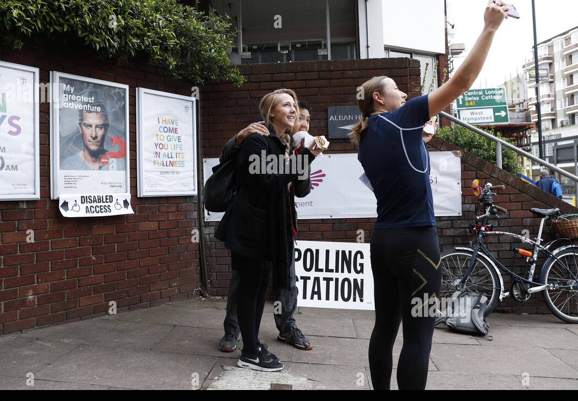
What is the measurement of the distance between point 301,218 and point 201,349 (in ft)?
7.82

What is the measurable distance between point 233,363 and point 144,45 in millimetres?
3343

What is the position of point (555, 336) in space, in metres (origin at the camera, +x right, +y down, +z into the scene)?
(2.72, 1.39, 5.12)

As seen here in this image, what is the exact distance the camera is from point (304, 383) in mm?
3529

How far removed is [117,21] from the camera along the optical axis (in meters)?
4.77

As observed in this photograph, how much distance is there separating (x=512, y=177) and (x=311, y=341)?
3.31 meters

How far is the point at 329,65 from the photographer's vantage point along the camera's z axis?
628 centimetres

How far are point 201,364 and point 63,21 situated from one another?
3257mm

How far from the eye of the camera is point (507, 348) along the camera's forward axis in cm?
464

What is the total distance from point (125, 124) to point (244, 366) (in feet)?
10.1

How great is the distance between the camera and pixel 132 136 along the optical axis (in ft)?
18.2

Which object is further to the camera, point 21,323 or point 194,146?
point 194,146

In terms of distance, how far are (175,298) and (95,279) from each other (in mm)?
1099

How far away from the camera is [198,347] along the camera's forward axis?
14.0 ft

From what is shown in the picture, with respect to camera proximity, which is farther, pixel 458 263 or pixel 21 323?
pixel 458 263

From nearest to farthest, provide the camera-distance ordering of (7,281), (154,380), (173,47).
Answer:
(154,380) < (7,281) < (173,47)

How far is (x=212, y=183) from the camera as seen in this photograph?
11.6ft

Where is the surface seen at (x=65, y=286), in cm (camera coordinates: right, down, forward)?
(-223, 86, 488)

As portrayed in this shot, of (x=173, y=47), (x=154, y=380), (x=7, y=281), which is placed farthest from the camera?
(x=173, y=47)

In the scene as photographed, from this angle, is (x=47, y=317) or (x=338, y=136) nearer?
(x=47, y=317)

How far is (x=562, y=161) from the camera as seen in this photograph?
50.3 feet

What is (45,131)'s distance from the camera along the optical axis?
475 centimetres

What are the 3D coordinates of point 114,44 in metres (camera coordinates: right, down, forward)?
(-1.72, -1.54, 4.79)
